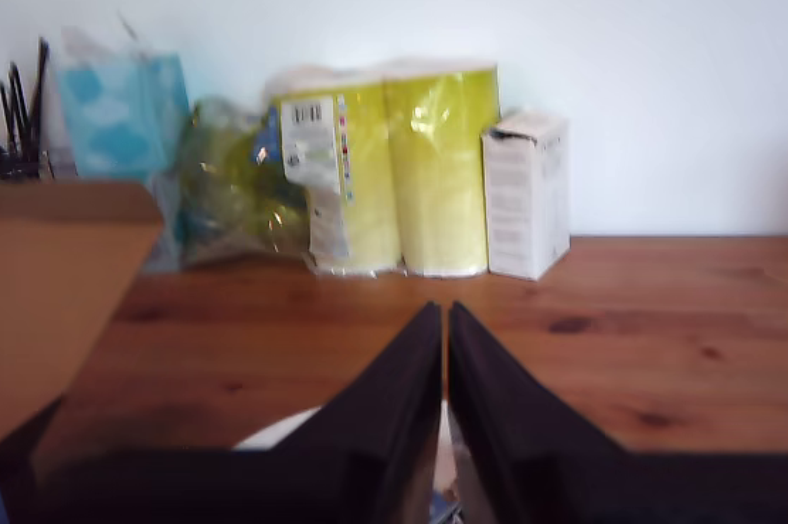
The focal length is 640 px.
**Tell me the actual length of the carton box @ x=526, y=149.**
~172 millimetres

